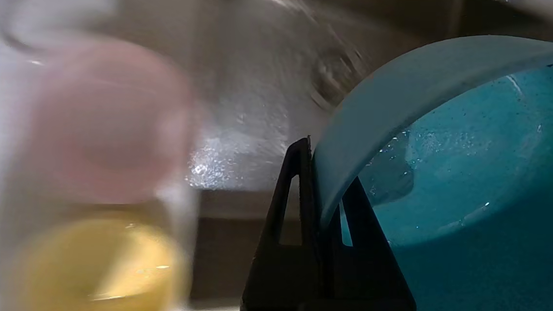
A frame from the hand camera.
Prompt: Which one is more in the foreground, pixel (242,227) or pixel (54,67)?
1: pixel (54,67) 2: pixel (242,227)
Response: 1

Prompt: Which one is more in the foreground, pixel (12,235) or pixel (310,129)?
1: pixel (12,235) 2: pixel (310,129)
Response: 1

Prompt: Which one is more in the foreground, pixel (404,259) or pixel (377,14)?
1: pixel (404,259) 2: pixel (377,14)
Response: 1

